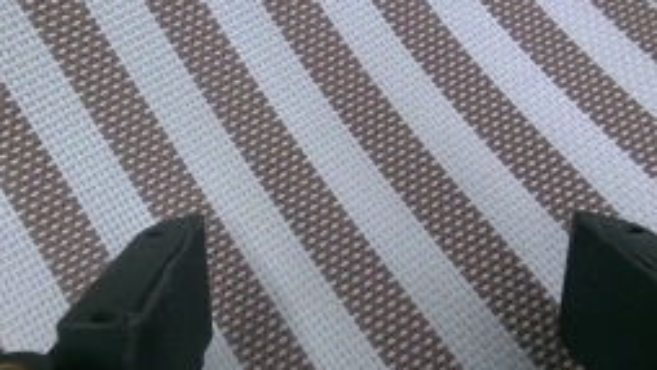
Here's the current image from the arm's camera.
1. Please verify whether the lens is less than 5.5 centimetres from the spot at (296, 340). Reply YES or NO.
NO
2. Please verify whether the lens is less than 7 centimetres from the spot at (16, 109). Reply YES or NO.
NO
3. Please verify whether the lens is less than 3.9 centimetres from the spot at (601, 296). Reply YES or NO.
NO
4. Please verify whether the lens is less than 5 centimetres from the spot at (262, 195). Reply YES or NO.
NO
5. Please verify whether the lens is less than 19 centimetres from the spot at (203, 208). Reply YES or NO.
YES
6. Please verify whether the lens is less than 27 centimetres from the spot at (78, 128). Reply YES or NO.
YES
